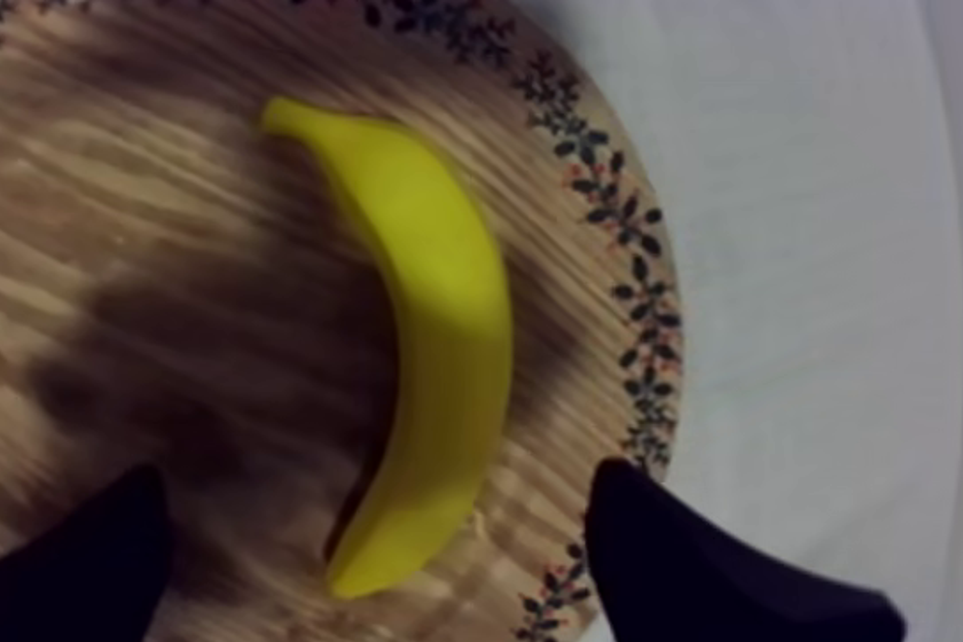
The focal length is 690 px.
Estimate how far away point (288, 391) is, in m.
0.20
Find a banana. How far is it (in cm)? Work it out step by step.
Pixel: (438, 318)
Edges: (372, 117), (435, 556)
Size in pixels = sqrt((435 - 372)^2 + (556 - 117)^2) = 443 px
Actual size ≈ 12.2 cm
Distance = focal length * actual size / size in pixels = 690 * 12.2 / 443 = 19.0 cm
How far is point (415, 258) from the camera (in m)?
0.17
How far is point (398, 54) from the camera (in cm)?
18.8
